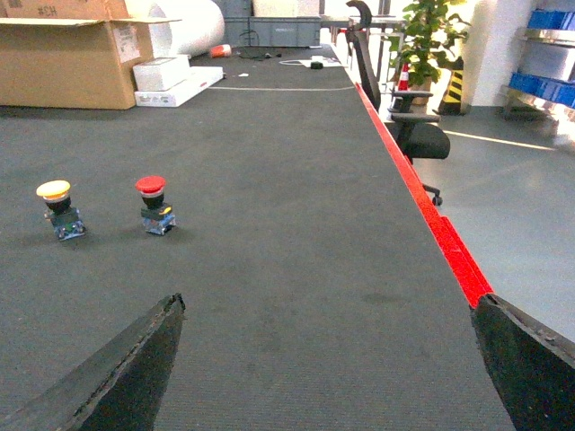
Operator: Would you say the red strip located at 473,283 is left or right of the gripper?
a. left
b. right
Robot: b. right
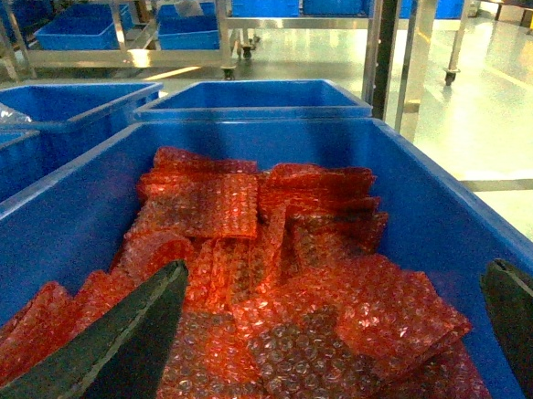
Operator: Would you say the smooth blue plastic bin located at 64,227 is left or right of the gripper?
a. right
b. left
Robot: b. left
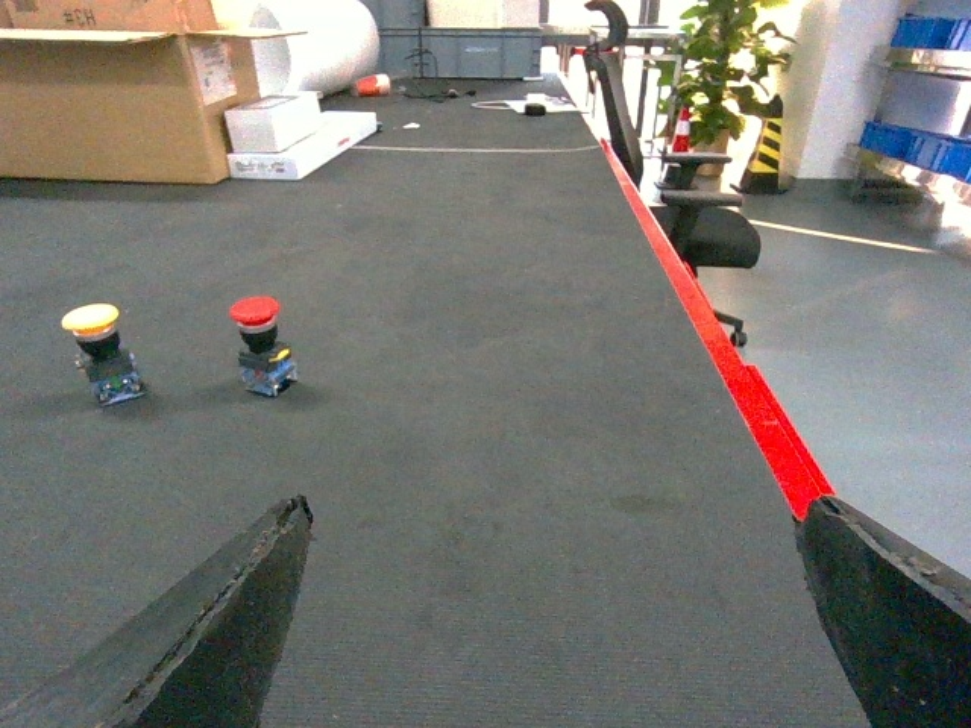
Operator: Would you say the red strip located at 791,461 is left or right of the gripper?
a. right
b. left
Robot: a. right
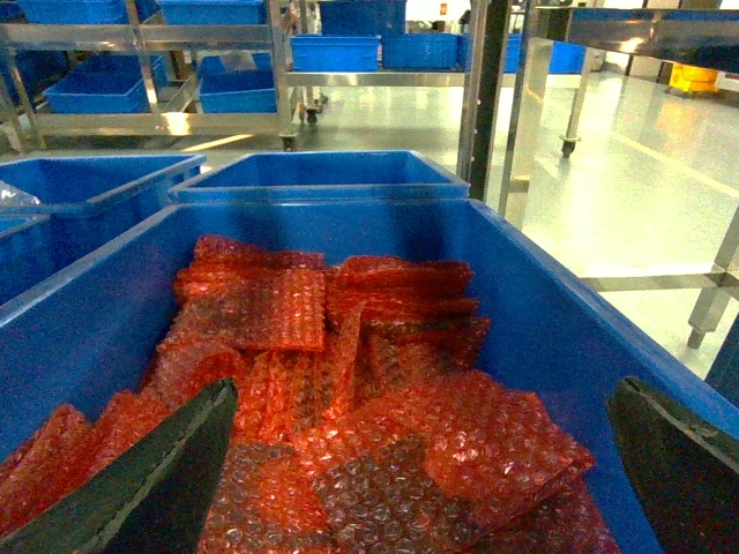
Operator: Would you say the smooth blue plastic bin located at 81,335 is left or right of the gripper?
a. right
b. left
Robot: b. left
